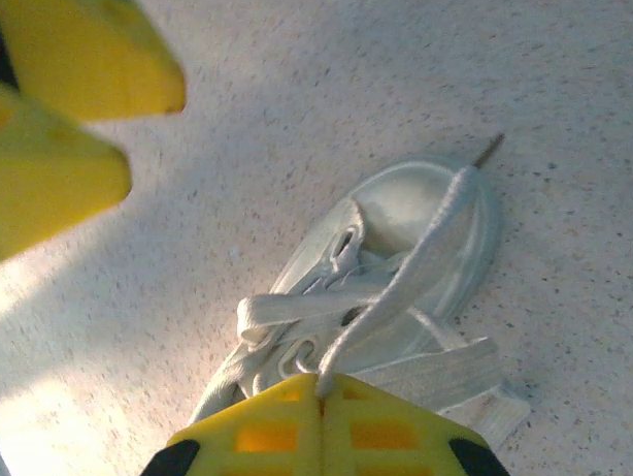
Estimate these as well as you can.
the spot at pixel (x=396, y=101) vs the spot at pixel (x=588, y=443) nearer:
spot at pixel (x=588, y=443)
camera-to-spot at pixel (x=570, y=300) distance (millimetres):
218
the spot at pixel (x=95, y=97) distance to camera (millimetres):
135
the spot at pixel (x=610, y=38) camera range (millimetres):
237
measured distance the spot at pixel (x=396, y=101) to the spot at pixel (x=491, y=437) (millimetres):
217
